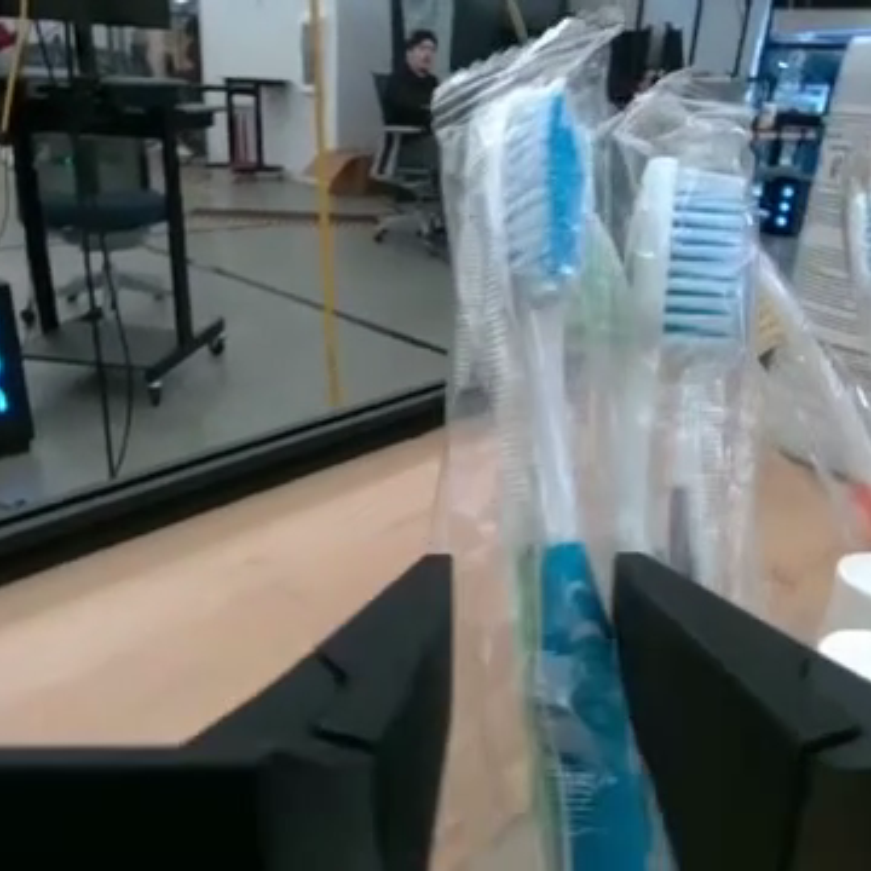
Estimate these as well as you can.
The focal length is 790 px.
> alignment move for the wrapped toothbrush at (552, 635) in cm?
right by 0.3 centimetres, down by 0.6 centimetres
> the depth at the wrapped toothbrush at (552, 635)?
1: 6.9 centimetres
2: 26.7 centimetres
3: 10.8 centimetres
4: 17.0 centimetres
3
